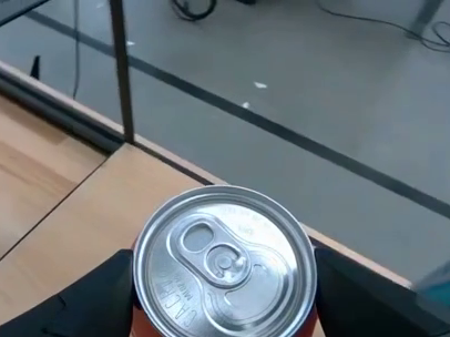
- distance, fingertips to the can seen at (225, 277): 0.7 centimeters
